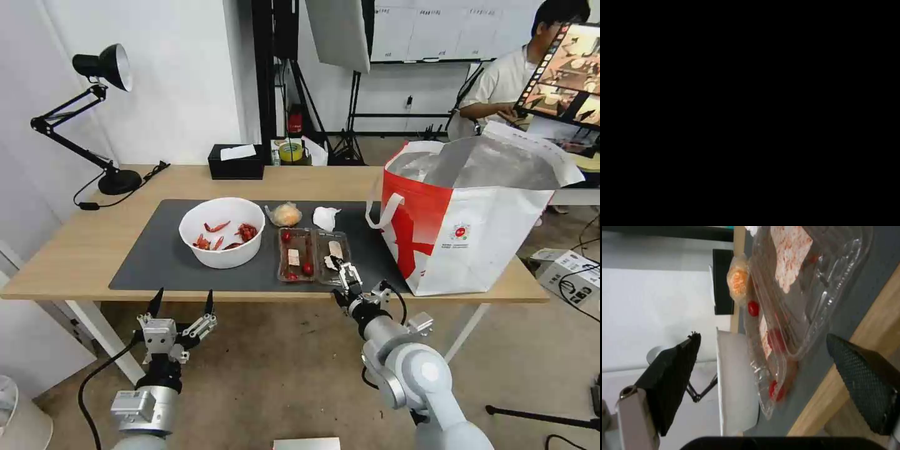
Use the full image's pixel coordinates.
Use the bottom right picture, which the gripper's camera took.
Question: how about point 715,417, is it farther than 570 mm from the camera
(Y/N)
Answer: Y

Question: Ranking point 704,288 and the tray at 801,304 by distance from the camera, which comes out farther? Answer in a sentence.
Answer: Point 704,288 is deeper.

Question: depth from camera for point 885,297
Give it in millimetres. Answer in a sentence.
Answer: It's roughly 89 mm from the lens.

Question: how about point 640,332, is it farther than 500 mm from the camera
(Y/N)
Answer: Y

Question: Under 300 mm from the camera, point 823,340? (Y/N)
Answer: Y

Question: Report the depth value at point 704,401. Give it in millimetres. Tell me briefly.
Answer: 1294 mm.

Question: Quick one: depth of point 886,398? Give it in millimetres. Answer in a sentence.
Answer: The depth is 68 mm.

